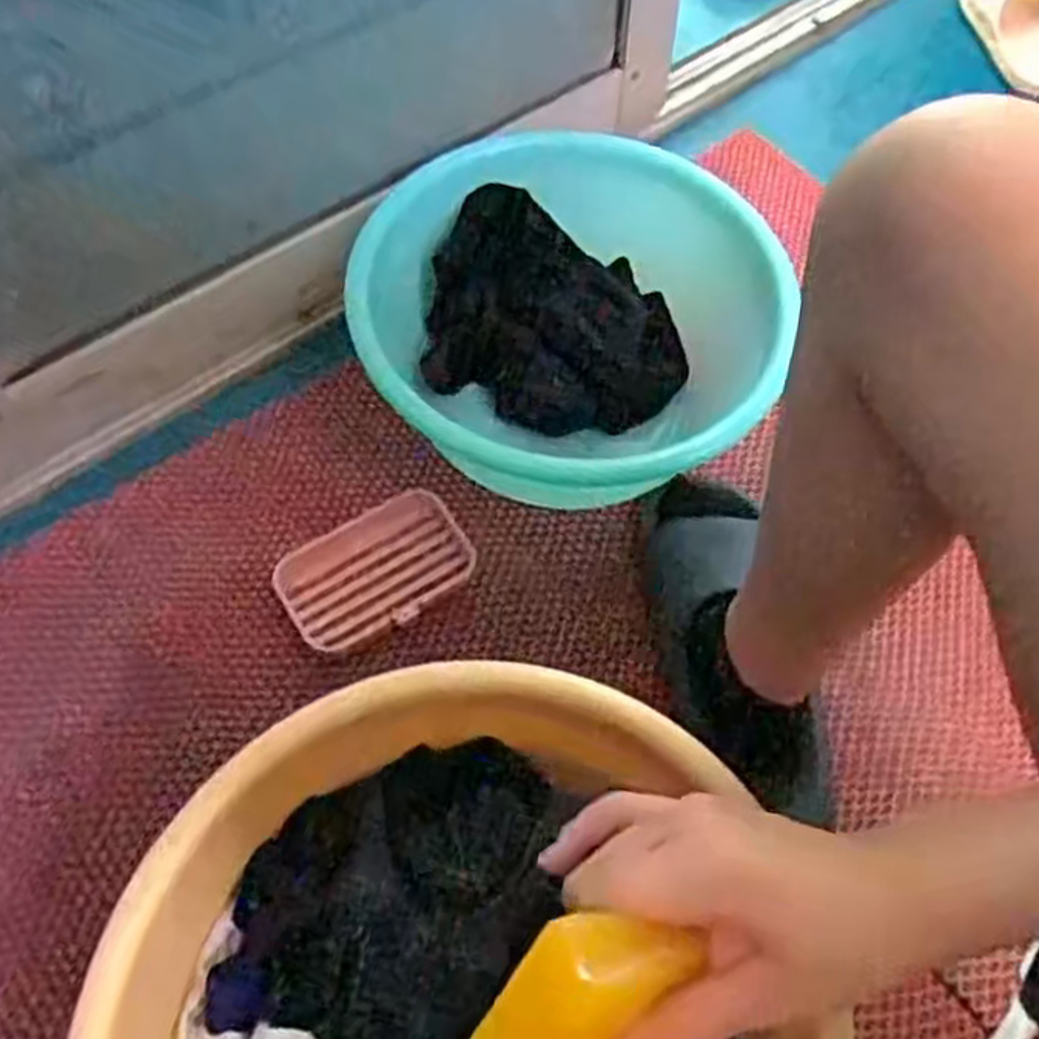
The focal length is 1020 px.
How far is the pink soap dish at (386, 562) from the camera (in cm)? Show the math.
Edge pixels: (289, 621), (462, 529)
Physical span ~ 14.5 cm
Apparent span = sqrt((462 - 289)**2 + (621 - 529)**2) = 196 px
Depth = focal length * physical span / apparent span = 1020 * 14.5 / 196 = 75.5 cm
